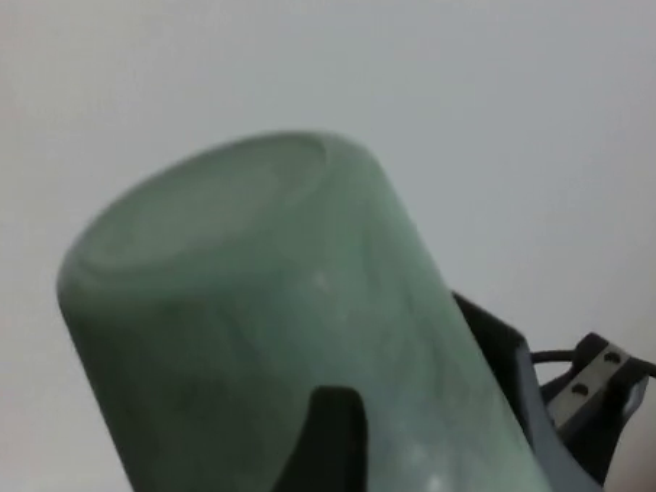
### What is the true 3D distance from the point at (286, 32) to the point at (559, 54)?
Somewhere around 0.197 metres.

### Where along the depth axis is the point at (29, 65), counting from the camera?
The depth is 0.574 metres.

### Distance of the point at (477, 200) from the lens?
The depth is 0.700 metres.

